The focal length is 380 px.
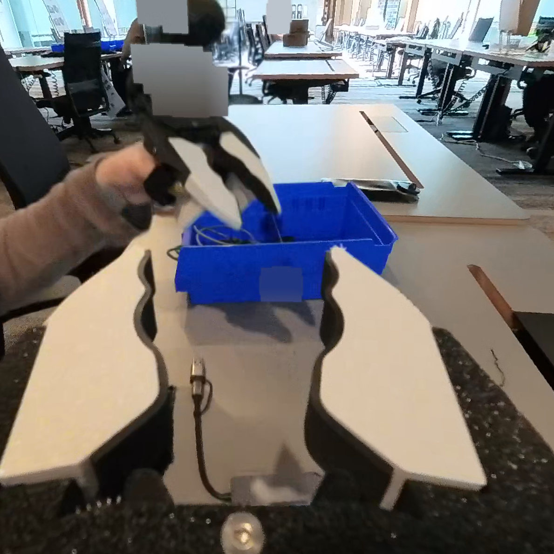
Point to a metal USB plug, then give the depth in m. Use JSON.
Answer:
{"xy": [197, 373], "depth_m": 0.415}

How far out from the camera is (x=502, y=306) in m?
0.565

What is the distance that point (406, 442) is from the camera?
69 millimetres

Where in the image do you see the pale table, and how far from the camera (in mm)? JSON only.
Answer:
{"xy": [438, 286], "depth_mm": 594}

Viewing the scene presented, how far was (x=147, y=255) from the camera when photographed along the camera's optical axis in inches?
4.47

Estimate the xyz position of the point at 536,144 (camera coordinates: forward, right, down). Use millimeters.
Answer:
(3447, 2166, -1140)

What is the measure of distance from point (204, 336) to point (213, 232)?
0.226m

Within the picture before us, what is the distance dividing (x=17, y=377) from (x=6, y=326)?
1200 millimetres

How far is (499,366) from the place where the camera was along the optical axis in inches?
18.31

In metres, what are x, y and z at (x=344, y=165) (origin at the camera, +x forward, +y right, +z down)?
(1.035, 0.171, -0.304)

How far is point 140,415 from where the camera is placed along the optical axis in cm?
6.7

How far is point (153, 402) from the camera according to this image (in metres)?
0.069

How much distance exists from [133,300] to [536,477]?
8.8 cm

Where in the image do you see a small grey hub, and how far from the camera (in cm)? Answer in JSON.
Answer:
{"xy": [270, 489], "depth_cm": 32.7}

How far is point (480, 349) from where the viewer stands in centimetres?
48.8

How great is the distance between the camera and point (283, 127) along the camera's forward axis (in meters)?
1.401

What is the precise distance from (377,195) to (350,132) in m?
0.613

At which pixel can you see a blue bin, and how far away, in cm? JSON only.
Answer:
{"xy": [227, 274], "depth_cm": 49.7}
